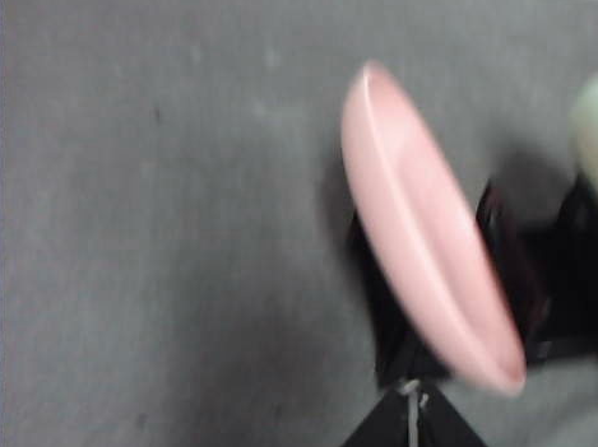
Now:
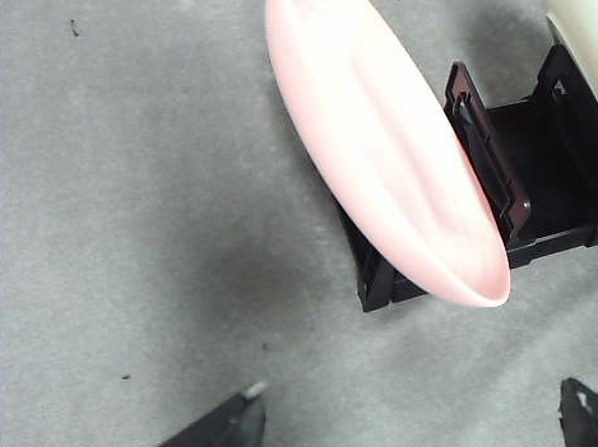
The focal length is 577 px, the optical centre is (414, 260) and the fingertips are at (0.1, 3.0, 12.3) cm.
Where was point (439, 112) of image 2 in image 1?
[474, 221]
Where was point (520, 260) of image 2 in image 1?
[536, 356]
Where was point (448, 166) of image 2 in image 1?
[478, 266]
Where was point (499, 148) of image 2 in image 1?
[523, 256]
